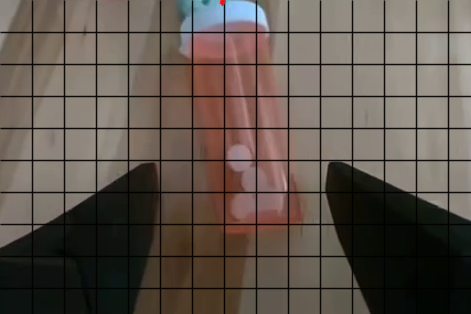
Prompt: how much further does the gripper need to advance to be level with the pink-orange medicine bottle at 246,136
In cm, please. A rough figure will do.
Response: 1 centimetre

